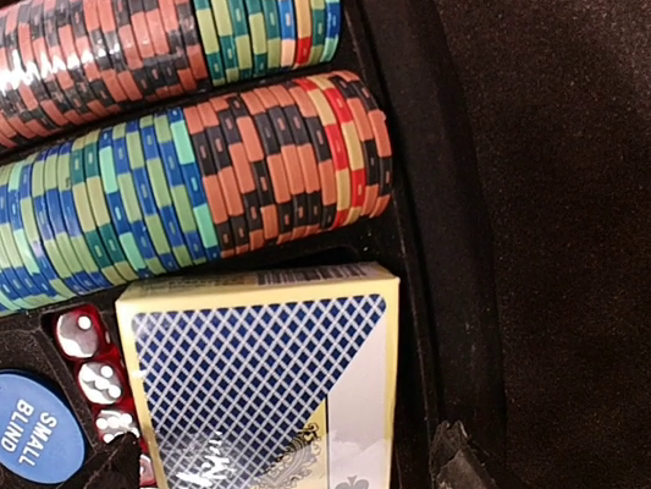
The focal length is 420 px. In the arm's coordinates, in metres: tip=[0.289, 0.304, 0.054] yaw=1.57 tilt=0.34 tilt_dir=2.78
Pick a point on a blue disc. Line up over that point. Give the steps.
Blue disc: pixel (29, 429)
Where the gripper would land: (286, 448)
Error right in the picture ≈ -0.090 m
Error up in the picture ≈ -0.016 m, ignoring height (the point only appears above the landing spot because of the viewpoint)
Picture right, in the arm's axes = (cos(yaw), sin(yaw)) = (cos(1.57), sin(1.57)) = (0.001, 1.000)
Picture up, in the arm's axes = (-sin(yaw), cos(yaw)) = (-1.000, 0.001)
Move = error right × picture right + error up × picture up = -0.090 × (0.001, 1.000) + (-0.016) × (-1.000, 0.001) = (0.016, -0.090) m
Target = tip + move = (0.289, 0.304) + (0.016, -0.090) = (0.305, 0.214) m
Length of the move = √(0.016² + (-0.090)²) = 0.091 m
Lined up before the move (within 0.02 m)? 0.091 ≥ 0.02, so no
